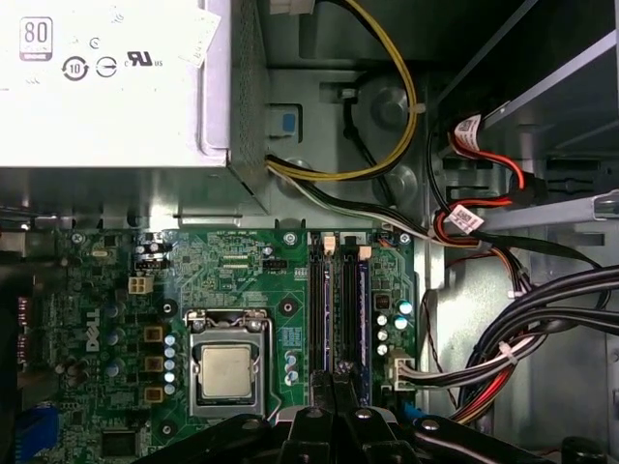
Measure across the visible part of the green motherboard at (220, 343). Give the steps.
True span ~ 23.1 cm
Opposite edges: (44, 348), (414, 339)
Span in pixels = sqrt((414 - 44)**2 + (348 - 339)**2) = 370 px
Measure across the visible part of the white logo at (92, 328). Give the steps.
True span ~ 2.5 cm
Opposite edges: (92, 310), (92, 351)
Span in pixels = 351 - 310 = 41 px
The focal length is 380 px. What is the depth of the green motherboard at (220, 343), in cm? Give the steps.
Distance from the camera = focal length * true span / span in pixels = 380 * 23.1 / 370 = 23.7 cm
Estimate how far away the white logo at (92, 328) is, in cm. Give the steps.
Distance from the camera = focal length * true span / span in pixels = 380 * 2.5 / 41 = 23.2 cm
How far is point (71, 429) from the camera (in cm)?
23.4
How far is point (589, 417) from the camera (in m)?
0.261
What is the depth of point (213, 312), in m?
0.238
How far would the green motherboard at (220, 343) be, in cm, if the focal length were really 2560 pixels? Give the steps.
Distance from the camera = focal length * true span / span in pixels = 2560 * 23.1 / 370 = 159.8 cm
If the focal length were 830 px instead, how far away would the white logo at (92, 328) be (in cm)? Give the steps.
Distance from the camera = focal length * true span / span in pixels = 830 * 2.5 / 41 = 50.6 cm
